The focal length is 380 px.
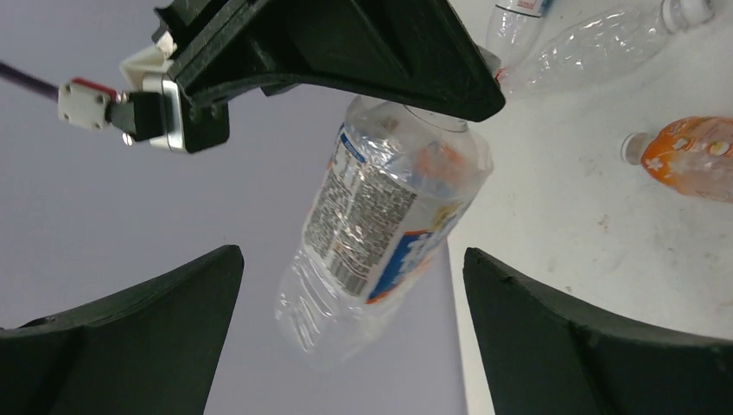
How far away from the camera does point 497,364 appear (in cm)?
11.1

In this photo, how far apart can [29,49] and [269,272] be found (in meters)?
0.500

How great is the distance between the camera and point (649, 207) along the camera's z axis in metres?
0.368

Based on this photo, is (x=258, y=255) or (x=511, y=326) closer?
(x=511, y=326)

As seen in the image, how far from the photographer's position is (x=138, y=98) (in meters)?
0.175

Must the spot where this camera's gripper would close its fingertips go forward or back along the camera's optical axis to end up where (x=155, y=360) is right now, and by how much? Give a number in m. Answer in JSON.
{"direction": "back", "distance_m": 0.060}

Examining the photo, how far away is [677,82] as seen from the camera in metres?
0.345

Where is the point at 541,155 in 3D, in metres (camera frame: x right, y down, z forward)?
(0.243, -0.078, 0.510)

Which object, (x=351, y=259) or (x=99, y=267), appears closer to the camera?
(x=351, y=259)

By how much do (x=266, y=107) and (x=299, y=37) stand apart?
62.2cm

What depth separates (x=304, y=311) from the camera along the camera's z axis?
21.5cm

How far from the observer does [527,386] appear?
0.298 ft

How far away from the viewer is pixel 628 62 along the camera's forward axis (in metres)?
0.385

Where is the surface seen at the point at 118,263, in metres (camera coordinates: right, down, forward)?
(-0.377, 0.078, 0.569)

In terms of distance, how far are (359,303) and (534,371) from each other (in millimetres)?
108

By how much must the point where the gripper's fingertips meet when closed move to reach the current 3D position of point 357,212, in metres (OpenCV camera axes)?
(0.002, -0.017, 0.012)

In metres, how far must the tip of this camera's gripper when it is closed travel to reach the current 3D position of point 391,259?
0.024

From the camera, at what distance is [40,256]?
53.9 centimetres

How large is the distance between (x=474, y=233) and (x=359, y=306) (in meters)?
0.510

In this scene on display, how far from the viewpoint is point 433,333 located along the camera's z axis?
696 mm

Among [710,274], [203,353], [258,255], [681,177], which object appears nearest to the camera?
[203,353]

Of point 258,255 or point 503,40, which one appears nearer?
point 503,40

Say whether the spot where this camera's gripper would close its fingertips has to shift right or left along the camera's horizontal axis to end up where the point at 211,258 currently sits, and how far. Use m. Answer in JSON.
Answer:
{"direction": "left", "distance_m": 0.046}

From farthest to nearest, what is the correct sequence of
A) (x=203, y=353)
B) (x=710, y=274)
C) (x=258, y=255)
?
1. (x=258, y=255)
2. (x=710, y=274)
3. (x=203, y=353)

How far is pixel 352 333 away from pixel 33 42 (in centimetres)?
69.9

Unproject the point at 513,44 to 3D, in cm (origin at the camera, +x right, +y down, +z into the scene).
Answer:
(21.6, -24.4, 54.0)

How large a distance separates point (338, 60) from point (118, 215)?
1.931ft
